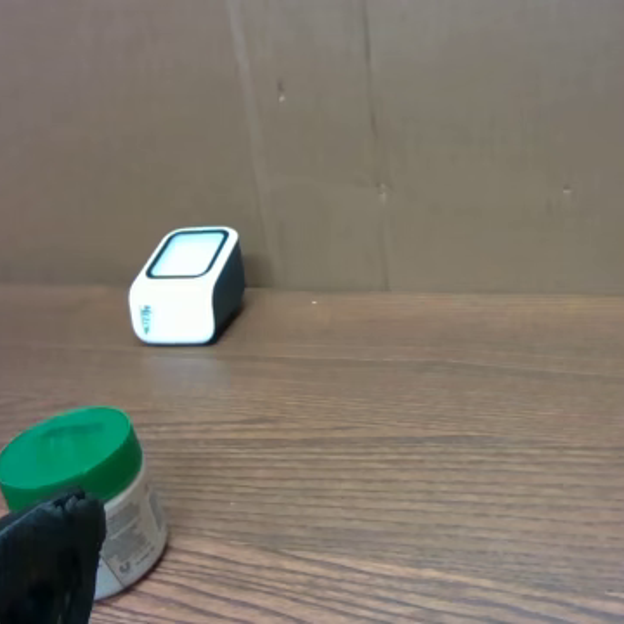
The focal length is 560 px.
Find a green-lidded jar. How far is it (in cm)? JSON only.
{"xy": [78, 451], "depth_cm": 28.5}
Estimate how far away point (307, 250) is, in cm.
66.7
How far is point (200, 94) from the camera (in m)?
0.618
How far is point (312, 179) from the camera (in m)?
0.627
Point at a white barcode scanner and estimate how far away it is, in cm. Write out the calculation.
Position in the image: (186, 288)
Endpoints: (132, 286), (243, 286)
Size in the image = 243 − 132 = 111 px
Actual size ≈ 11.1 cm
Distance from the camera = focal length × actual size ÷ size in the image = 560 × 11.1 ÷ 111 = 56.0 cm
